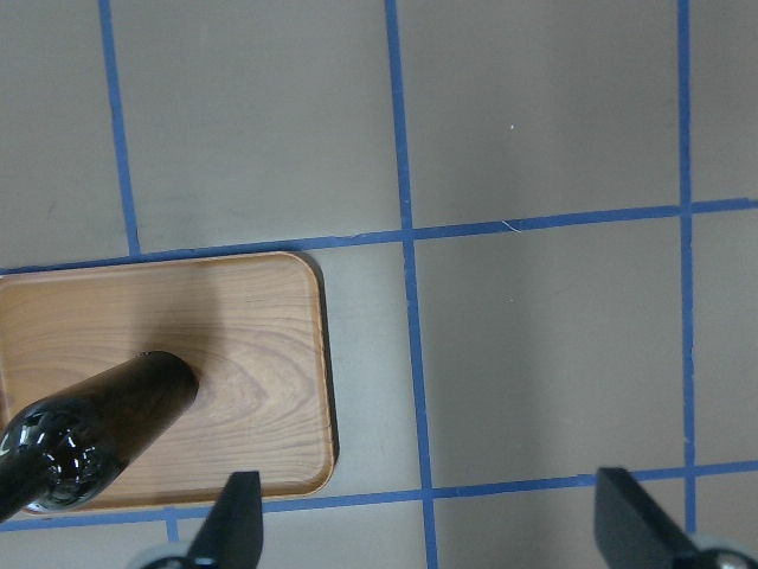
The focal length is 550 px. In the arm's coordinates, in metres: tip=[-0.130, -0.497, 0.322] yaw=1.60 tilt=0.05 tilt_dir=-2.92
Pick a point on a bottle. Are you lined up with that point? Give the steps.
Bottle: pixel (66, 445)
Going straight down, the gripper lands at: (402, 326)
Gap right in the image ≈ -0.197 m
Gap up in the image ≈ -0.040 m
Image right, in the arm's axes = (cos(yaw), sin(yaw)) = (cos(1.60), sin(1.60)) = (-0.029, 1.000)
Image up, in the arm's axes = (-sin(yaw), cos(yaw)) = (-1.000, -0.029)
Move = gap right × image right + gap up × image up = -0.197 × (-0.029, 1.000) + (-0.040) × (-1.000, -0.029) = (0.046, -0.196) m
Goal = tip + move = (-0.130, -0.497) + (0.046, -0.196) = (-0.084, -0.693) m
Length of the move = √(0.046² + (-0.196)²) = 0.201 m
Lined up (within 0.02 m)? 0.201 ≥ 0.02, so no
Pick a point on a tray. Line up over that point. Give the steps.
Tray: pixel (241, 317)
Going straight down, the gripper lands at: (402, 326)
Gap right in the image ≈ -0.145 m
Gap up in the image ≈ 0.011 m
Image right, in the arm's axes = (cos(yaw), sin(yaw)) = (cos(1.60), sin(1.60)) = (-0.029, 1.000)
Image up, in the arm's axes = (-sin(yaw), cos(yaw)) = (-1.000, -0.029)
Move = gap right × image right + gap up × image up = -0.145 × (-0.029, 1.000) + 0.011 × (-1.000, -0.029) = (-0.007, -0.145) m
Goal = tip + move = (-0.130, -0.497) + (-0.007, -0.145) = (-0.137, -0.642) m
Length of the move = √((-0.007)² + (-0.145)²) = 0.145 m
Lined up already (within 0.02 m)? 0.145 ≥ 0.02, so no
